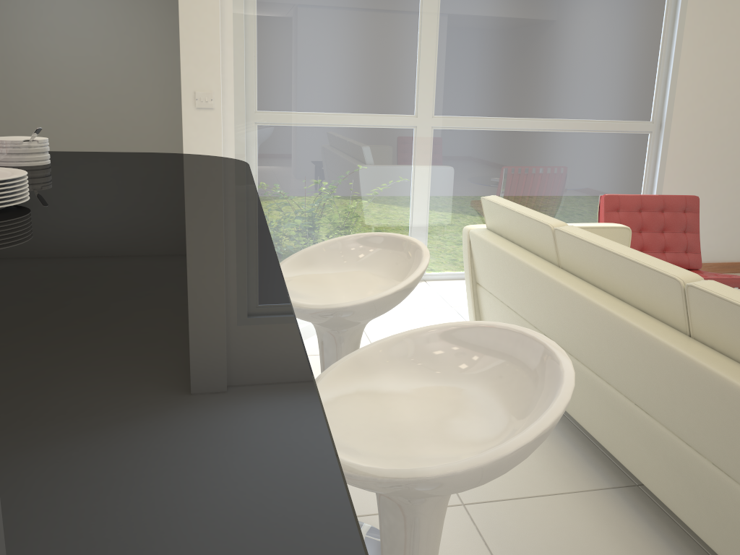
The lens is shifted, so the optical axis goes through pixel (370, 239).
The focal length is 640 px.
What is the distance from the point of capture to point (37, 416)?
0.39 metres

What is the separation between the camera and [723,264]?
18.1 feet

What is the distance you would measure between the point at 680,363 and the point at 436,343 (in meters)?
0.96

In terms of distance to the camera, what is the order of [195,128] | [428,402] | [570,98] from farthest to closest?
[570,98] → [195,128] → [428,402]

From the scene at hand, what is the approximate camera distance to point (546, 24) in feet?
15.7

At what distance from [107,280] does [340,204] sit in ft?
13.5

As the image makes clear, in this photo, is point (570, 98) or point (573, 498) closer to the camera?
point (573, 498)

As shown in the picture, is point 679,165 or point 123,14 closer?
point 679,165

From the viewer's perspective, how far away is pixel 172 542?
0.95 feet

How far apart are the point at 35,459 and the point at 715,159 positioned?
586 centimetres

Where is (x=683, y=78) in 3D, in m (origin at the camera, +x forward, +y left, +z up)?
(5.06, -2.48, 1.28)

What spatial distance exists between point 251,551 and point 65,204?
961mm

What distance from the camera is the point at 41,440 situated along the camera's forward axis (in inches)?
14.5

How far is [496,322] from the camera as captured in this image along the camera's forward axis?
3.92 feet

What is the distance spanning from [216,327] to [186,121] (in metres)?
3.95

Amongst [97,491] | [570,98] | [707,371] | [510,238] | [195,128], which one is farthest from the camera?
[570,98]

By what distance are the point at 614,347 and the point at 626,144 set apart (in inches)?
136

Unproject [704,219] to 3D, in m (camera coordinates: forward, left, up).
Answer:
(5.40, -2.82, 0.17)

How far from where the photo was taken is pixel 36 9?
24.9ft

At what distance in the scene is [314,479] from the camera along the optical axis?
34cm

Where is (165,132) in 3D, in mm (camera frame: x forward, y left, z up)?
(8214, 2631, 1375)

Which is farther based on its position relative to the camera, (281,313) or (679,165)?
(679,165)

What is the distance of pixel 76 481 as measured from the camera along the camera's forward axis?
0.33 metres
